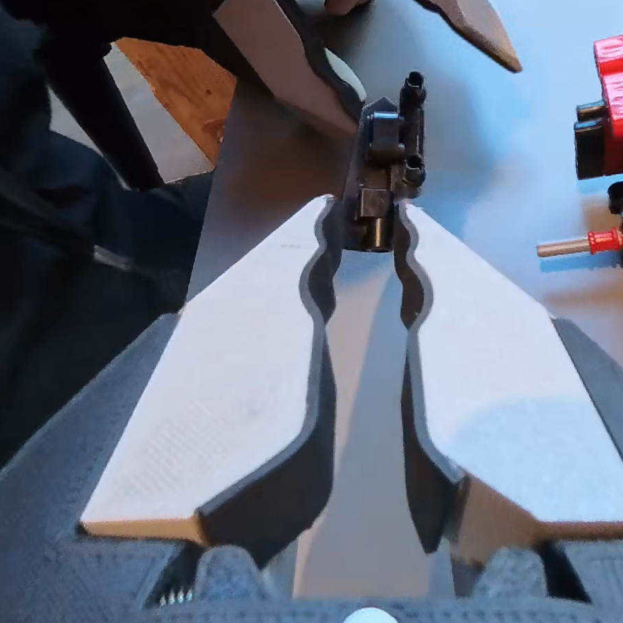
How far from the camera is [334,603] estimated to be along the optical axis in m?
0.055

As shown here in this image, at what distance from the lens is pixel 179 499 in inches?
2.76

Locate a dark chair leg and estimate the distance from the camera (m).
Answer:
(107,115), 0.534 m

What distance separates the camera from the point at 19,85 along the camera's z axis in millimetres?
289

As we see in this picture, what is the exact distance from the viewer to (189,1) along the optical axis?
0.221 m

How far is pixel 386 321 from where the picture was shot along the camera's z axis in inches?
7.71

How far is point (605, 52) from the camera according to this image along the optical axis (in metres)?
0.148

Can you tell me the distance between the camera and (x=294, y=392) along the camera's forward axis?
8.3 cm

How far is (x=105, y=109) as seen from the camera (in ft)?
1.733
